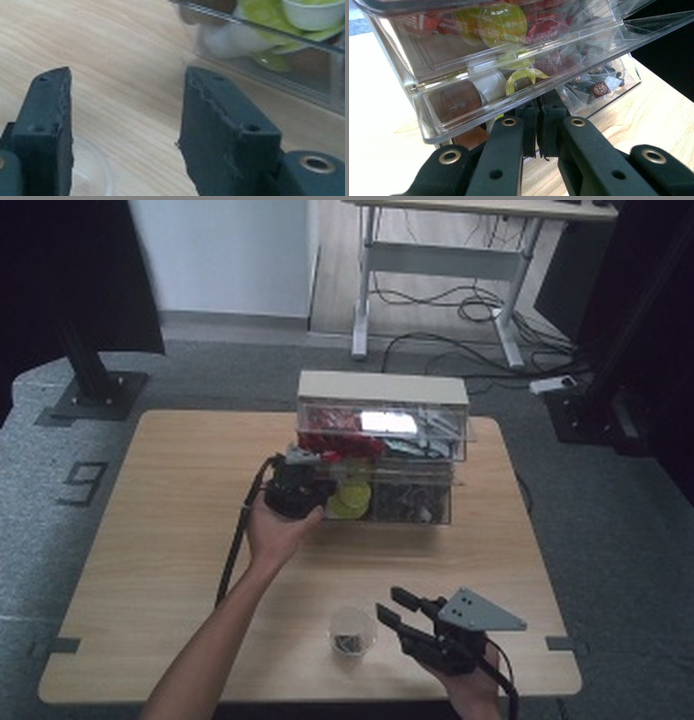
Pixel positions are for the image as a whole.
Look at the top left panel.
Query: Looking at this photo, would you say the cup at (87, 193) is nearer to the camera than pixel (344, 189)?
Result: no
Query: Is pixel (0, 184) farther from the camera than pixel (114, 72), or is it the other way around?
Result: pixel (114, 72)
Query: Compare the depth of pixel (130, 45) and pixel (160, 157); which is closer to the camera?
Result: pixel (160, 157)
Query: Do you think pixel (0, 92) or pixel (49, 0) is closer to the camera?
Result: pixel (0, 92)
